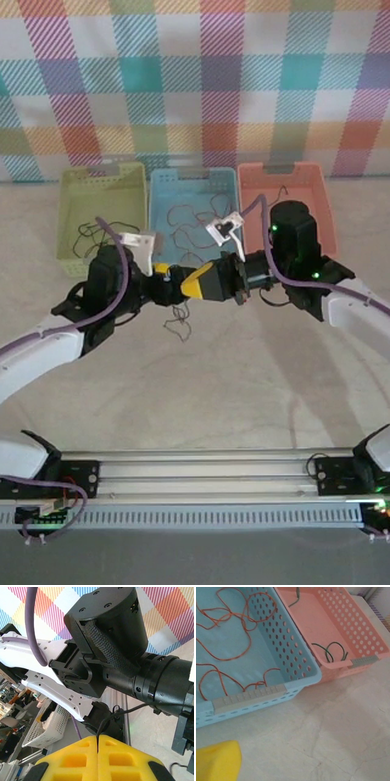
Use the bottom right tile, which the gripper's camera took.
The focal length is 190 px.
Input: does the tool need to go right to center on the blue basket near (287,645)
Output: no
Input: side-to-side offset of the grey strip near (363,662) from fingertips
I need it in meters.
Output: right by 0.083 meters
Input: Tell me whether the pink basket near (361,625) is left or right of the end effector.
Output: right
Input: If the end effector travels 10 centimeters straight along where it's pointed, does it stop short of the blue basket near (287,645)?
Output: yes
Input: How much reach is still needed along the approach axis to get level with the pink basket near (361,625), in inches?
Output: roughly 15.5 inches
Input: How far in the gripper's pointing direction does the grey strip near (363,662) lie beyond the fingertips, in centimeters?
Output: roughly 24.8 centimeters
